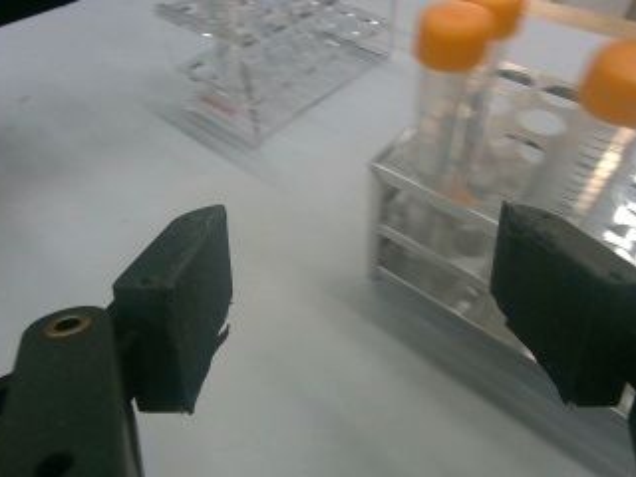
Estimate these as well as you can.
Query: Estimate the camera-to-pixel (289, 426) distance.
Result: Approximately 17.1 cm.
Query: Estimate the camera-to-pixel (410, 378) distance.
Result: Approximately 18.1 cm.
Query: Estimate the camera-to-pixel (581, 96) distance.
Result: Approximately 10.4 cm.
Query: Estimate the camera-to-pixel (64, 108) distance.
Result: Approximately 33.2 cm.
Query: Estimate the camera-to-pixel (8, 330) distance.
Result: Approximately 20.8 cm.
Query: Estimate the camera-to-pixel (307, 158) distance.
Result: Approximately 27.9 cm.
